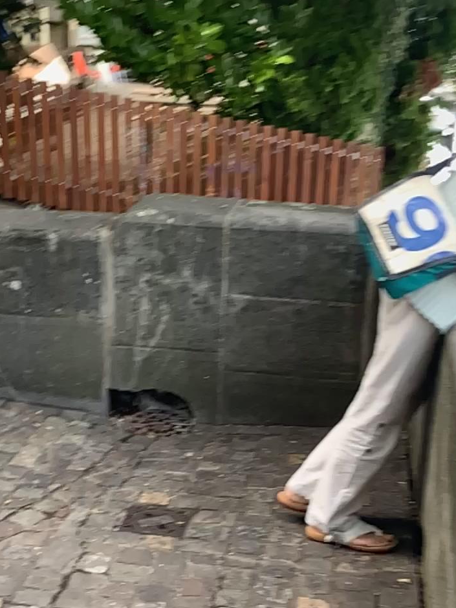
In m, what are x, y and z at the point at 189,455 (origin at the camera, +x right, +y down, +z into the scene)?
(-0.14, 0.55, 3.74)

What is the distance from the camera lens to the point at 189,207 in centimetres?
402

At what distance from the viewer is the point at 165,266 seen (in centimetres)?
400

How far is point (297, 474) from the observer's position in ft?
10.6

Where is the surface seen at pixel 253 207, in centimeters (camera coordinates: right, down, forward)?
(10, -37, 400)

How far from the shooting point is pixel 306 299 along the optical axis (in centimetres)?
395

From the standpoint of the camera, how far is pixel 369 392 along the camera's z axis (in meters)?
2.90

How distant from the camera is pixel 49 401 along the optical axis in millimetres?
4170

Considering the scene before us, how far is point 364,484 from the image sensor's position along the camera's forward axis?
10.2 feet

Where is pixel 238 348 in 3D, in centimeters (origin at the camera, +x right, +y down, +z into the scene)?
(4, 17, 403)

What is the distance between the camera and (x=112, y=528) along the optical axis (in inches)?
123

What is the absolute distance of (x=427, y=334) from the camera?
2696 millimetres
